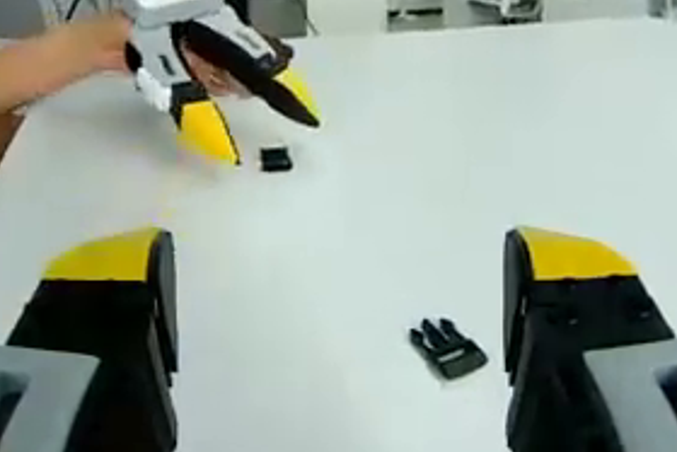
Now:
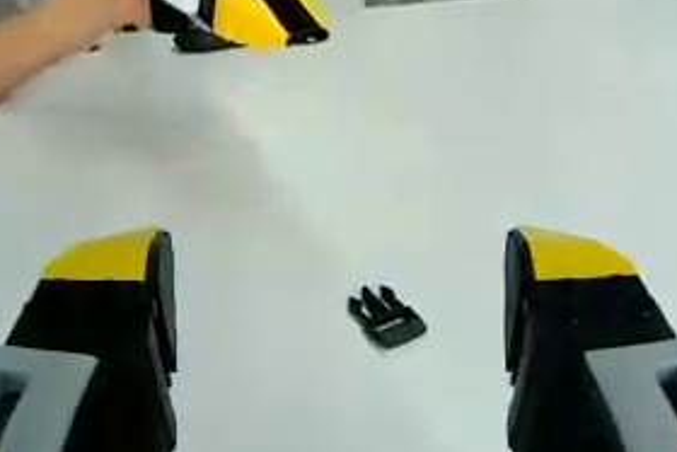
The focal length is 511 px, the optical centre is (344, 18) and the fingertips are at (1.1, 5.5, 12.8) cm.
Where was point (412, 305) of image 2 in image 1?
[471, 337]
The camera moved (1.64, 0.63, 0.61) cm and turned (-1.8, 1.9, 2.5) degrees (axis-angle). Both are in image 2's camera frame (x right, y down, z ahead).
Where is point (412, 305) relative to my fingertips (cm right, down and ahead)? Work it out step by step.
Match in image 1: (471, 337)
Lens distortion: too large to triangulate
Depth: about 18.4 cm
Right of the camera: about 2.8 cm
Down from the camera: about 11.8 cm
Offset = (right, down, depth) - fingertips = (2.8, 11.8, 18.4) - (1.1, 5.5, 12.8) = (1.7, 6.3, 5.6) cm
Would closing now pinch that exact spot? no
